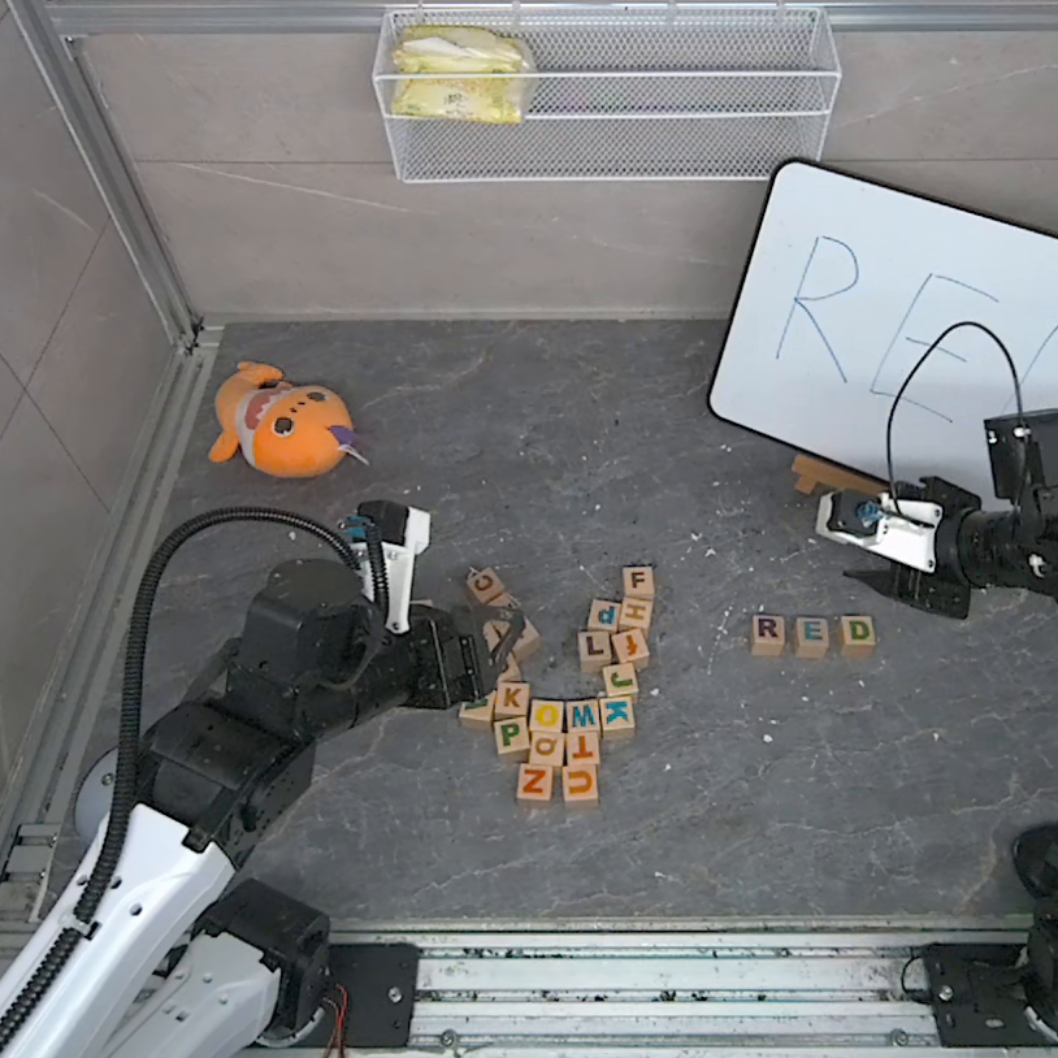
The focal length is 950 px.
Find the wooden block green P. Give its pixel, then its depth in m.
(512, 736), 0.862 m
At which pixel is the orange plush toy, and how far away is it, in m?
(277, 425), 1.014 m
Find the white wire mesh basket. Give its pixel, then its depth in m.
(452, 113), 0.881 m
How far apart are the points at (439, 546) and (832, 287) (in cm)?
49.4
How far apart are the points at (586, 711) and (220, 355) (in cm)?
67.1
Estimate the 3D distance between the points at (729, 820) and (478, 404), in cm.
54.6
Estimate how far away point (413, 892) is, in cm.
80.4
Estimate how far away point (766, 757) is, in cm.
87.6
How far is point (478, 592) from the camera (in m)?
0.957
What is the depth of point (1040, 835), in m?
0.828
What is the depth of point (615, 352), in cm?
120.6
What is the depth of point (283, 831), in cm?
83.9
